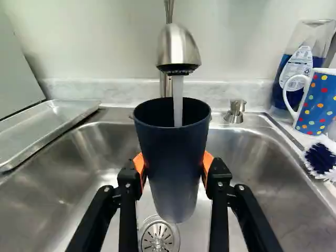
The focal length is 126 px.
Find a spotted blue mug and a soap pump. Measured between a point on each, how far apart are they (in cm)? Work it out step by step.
Spotted blue mug: pixel (315, 102), depth ≈ 26.8 cm
Soap pump: pixel (235, 112), depth ≈ 35.7 cm
Gap in the image plane ≈ 13.7 cm
Depth gap = 35.7 - 26.8 = 8.9 cm
Total distance = √(gap in the image plane² + depth gap²) = √(13.7² + 8.9²) = 16.3 cm
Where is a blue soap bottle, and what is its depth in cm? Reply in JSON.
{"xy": [283, 73], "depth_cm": 33.3}
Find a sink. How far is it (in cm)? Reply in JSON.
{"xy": [252, 157], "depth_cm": 32.9}
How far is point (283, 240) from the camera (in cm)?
22.7
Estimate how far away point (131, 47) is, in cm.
40.0
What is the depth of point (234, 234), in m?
0.31
